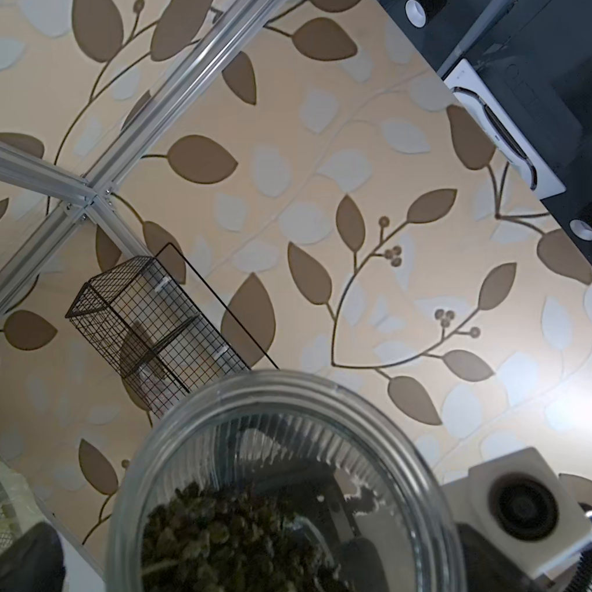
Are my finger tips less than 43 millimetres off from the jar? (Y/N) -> Y
